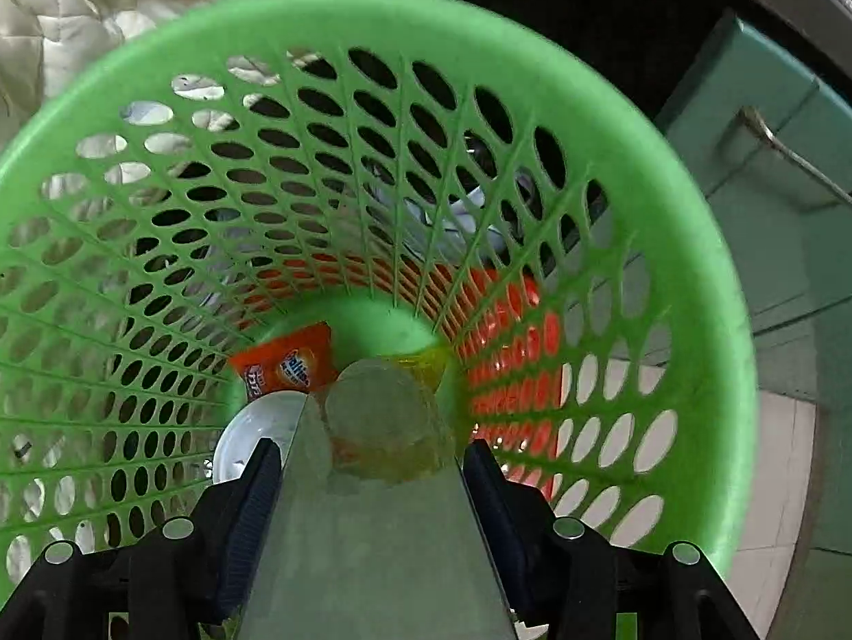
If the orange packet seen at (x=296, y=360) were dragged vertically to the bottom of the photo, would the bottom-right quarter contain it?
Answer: no
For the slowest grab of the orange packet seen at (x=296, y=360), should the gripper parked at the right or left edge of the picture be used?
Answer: right
